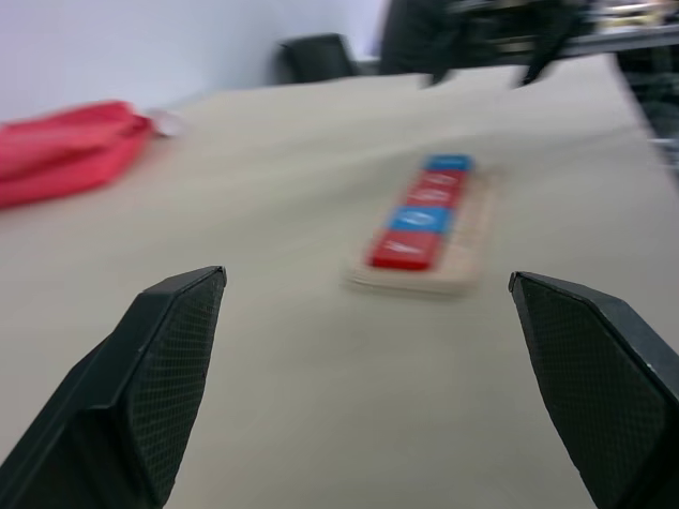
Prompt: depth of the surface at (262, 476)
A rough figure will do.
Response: 92 mm or so.

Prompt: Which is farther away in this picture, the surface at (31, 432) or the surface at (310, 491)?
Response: It would be the surface at (310, 491).

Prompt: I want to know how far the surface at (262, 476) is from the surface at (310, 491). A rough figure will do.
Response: About 11 mm, straight-line.

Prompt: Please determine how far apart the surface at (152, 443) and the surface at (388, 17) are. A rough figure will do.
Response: Roughly 1014 mm in a straight line.

